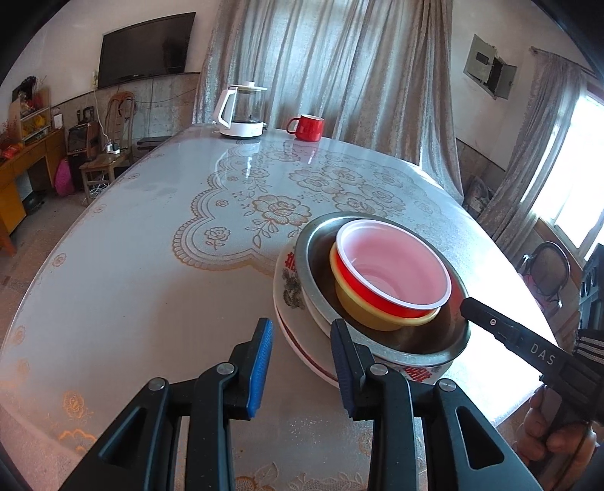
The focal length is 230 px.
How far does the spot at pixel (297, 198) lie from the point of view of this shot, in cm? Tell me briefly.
Along the camera's viewing axis, the spot at pixel (297, 198) is 38.3 centimeters out.
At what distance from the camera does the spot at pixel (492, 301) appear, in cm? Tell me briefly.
The z-distance from the camera to the spot at pixel (492, 301) is 30.5 centimeters.
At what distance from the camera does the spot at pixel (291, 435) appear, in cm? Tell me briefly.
Seen from the camera, the spot at pixel (291, 435) lies at a depth of 13.6 centimeters.
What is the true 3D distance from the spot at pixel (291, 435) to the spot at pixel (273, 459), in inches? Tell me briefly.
distance from the spot at pixel (291, 435) to the spot at pixel (273, 459) is roughly 0.9 inches
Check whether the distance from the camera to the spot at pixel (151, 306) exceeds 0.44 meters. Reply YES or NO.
NO
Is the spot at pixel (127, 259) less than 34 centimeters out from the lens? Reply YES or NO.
YES
